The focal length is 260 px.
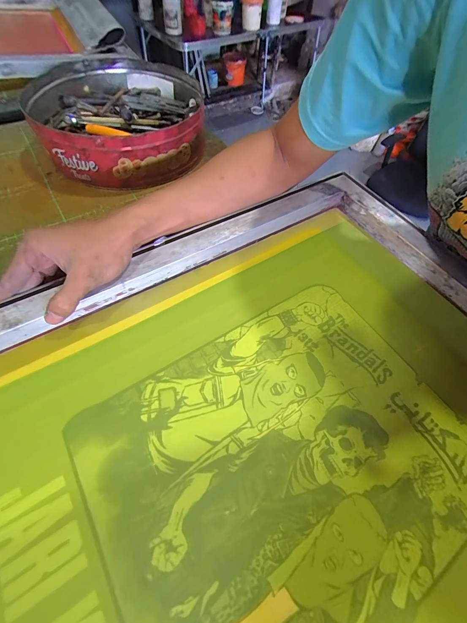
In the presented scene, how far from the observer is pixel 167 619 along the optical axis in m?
0.172

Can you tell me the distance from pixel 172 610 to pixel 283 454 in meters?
0.126

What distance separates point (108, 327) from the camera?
275 mm

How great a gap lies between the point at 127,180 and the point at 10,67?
355 millimetres

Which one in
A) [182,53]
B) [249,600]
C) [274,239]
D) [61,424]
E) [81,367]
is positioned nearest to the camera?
[249,600]

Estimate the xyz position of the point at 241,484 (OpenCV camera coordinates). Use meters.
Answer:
(0.006, 0.144, 0.213)

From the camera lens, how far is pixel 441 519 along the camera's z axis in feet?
0.679

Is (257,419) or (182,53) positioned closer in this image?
(257,419)

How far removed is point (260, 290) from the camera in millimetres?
310

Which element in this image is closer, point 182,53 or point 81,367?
point 81,367

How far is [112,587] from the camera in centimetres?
17.9

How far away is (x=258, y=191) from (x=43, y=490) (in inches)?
14.83

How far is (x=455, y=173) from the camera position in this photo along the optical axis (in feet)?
0.713

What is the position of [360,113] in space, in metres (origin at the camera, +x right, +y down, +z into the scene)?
(0.126, -0.196, 0.254)

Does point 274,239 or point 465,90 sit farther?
point 274,239

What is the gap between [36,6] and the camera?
64.1 cm

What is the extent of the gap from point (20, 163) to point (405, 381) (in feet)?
1.958

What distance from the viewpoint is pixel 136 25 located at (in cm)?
173.9

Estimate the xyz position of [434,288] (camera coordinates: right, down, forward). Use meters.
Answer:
(0.257, -0.030, 0.328)

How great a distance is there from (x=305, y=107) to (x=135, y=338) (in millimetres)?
308

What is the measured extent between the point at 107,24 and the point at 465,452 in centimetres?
94.7

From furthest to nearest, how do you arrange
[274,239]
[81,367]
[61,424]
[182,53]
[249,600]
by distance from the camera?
[182,53], [274,239], [81,367], [61,424], [249,600]

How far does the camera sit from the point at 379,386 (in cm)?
26.1
